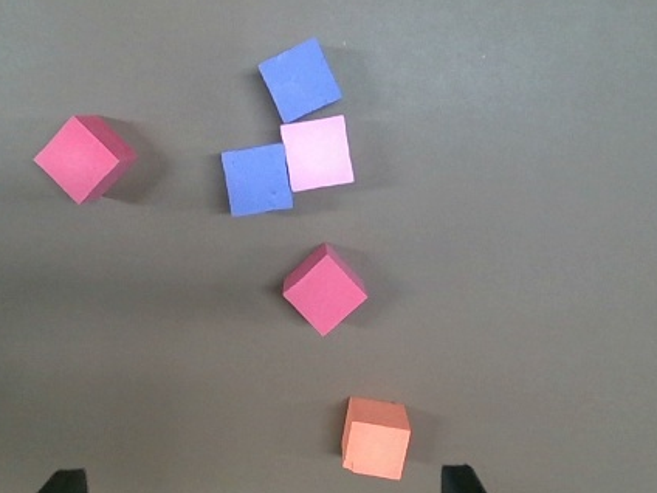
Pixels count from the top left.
**Question:** If this photo were turned upside down, which would then appear higher in it: the red matte foam cube at (x=375, y=425) or the pink block at (x=87, y=157)? Return JSON.
**Answer:** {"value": "the red matte foam cube"}

**Question:** If the pink block at (x=87, y=157) gets towed away from the middle of the image, which side goes first, left or right? Return JSON.
**Answer:** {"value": "left"}

**Question:** If the image were rotated 90 degrees clockwise, would the pink block at (x=87, y=157) be above or below the red matte foam cube at (x=375, y=425)? Return JSON.
**Answer:** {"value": "above"}

**Question:** With image rows numbered from the top starting at zero, is the row number of the red matte foam cube at (x=375, y=425) smaller than that of the pink block at (x=87, y=157)? Return JSON.
**Answer:** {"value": "no"}

